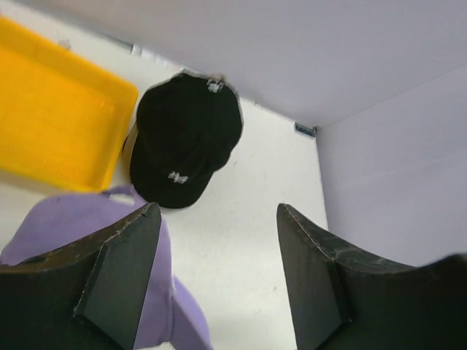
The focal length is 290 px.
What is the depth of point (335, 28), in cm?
65.4
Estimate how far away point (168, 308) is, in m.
0.198
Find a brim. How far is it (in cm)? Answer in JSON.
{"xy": [153, 186], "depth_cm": 54.9}
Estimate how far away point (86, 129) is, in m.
0.562
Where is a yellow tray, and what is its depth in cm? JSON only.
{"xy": [67, 109], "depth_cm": 55.0}
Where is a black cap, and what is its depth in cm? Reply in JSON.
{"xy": [188, 116], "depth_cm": 43.7}
